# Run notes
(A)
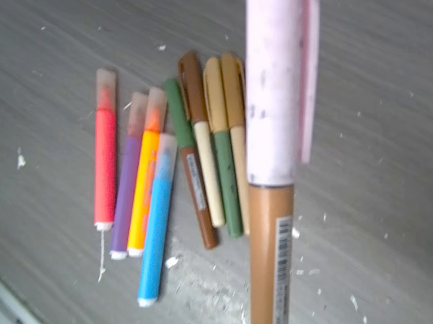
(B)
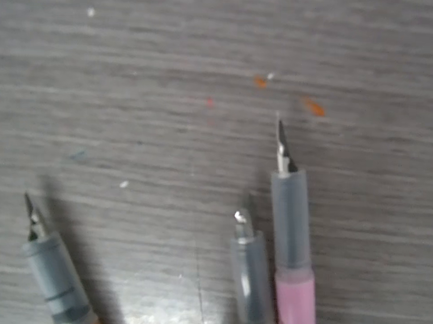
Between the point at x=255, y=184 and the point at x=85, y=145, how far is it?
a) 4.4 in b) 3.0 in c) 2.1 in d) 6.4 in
c

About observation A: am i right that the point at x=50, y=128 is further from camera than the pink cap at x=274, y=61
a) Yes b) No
a

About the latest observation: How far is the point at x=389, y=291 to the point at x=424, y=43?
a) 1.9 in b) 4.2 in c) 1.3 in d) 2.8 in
d

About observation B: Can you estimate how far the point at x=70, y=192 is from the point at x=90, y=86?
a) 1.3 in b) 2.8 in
a

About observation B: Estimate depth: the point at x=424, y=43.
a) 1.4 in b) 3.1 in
b

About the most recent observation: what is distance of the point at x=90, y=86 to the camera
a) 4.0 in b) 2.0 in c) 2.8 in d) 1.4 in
a

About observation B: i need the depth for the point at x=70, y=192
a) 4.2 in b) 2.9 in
a

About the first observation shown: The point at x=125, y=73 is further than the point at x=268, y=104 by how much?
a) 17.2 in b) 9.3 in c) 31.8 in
b

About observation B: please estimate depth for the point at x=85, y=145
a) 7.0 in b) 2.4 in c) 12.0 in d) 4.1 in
d

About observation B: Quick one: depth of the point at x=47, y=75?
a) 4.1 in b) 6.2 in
a

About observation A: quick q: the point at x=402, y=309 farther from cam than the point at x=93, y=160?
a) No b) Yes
a

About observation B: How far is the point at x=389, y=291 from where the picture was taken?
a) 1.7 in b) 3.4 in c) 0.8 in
b

